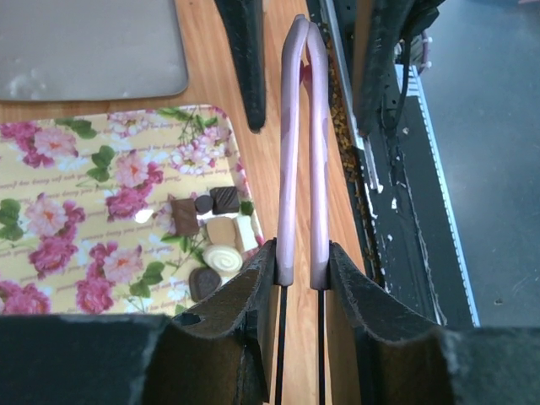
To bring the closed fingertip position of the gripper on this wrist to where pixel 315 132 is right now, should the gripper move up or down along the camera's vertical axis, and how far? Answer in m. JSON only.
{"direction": "up", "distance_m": 0.044}

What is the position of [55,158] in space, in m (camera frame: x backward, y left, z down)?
(-0.351, 0.194, -0.040)

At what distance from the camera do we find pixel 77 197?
34.7 cm

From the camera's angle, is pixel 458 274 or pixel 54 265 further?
pixel 458 274

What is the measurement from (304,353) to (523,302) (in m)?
0.33

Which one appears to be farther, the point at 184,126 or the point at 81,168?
the point at 184,126

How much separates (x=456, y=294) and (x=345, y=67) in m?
0.33

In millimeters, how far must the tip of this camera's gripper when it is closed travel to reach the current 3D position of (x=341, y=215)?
284

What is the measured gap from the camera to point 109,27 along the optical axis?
397 millimetres

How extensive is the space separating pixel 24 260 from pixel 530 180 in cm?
65.2

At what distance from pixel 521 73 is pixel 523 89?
0.105 feet

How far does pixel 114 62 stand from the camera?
1.276 feet

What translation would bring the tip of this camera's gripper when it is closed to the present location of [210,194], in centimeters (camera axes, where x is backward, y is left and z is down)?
(-23.3, 7.3, -2.7)

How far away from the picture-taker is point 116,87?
383 mm

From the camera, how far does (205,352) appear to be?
0.113ft

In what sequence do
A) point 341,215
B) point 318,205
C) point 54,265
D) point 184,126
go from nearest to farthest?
point 318,205 → point 54,265 → point 184,126 → point 341,215

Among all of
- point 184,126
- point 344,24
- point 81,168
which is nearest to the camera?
point 81,168

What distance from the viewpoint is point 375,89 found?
13.4 cm

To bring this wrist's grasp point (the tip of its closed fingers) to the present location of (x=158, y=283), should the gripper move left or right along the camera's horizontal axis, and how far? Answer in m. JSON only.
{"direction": "left", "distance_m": 0.116}

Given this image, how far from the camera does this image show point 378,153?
1.514 feet

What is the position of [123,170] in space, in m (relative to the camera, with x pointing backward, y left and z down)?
(-0.364, 0.139, -0.031)

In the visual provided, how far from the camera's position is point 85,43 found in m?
0.39

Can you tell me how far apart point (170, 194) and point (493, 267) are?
16.75 inches

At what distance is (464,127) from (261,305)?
1.762 ft

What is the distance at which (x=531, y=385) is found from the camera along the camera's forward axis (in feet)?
0.10

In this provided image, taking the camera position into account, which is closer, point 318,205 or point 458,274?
point 318,205

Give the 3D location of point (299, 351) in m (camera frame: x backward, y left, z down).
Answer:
(-0.374, -0.032, 0.154)
